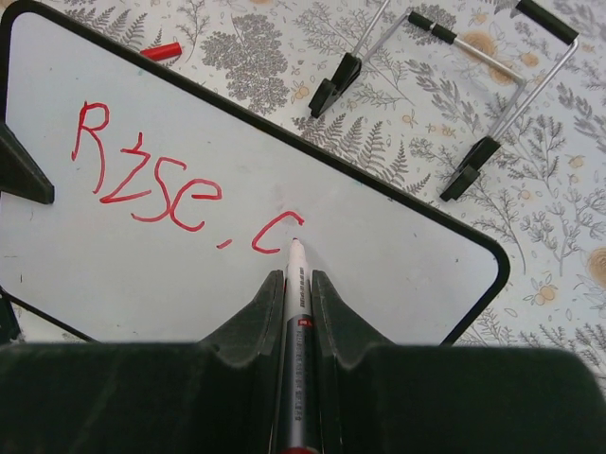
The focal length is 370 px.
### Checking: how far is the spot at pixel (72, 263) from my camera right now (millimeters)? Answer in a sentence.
In this image, the depth of the spot at pixel (72, 263) is roughly 247 millimeters.

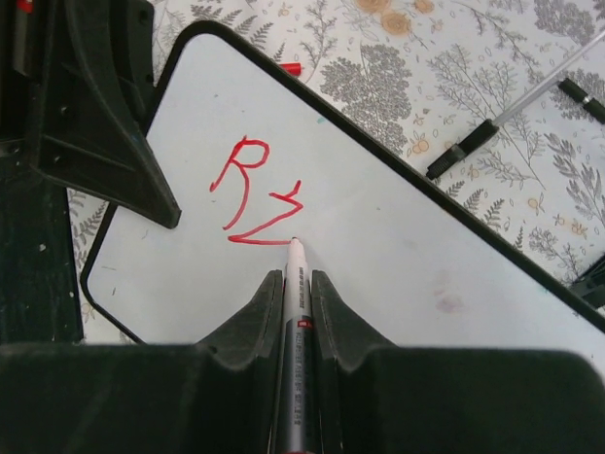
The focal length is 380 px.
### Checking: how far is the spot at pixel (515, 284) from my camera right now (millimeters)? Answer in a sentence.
In this image, the depth of the spot at pixel (515, 284) is roughly 170 millimeters.

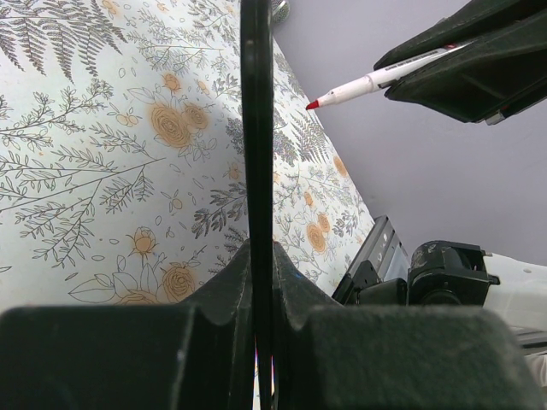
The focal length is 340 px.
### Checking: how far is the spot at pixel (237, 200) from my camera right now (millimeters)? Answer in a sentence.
In this image, the depth of the spot at pixel (237, 200) is roughly 327 millimeters.

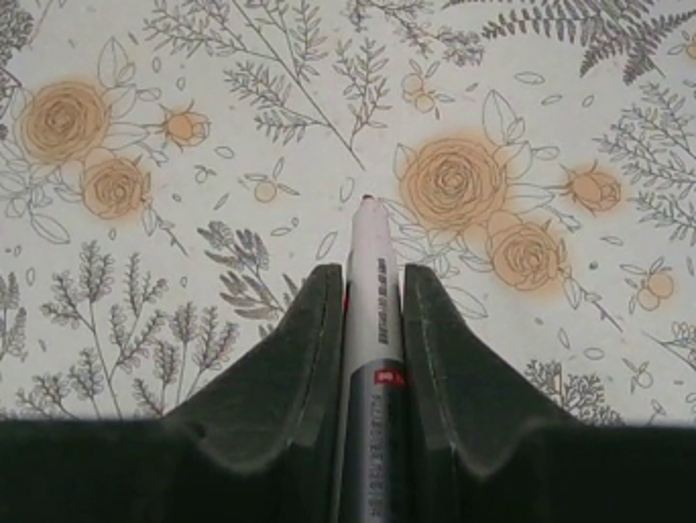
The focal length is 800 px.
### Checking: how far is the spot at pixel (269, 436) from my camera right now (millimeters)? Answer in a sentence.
In this image, the depth of the spot at pixel (269, 436) is roughly 77 millimeters.

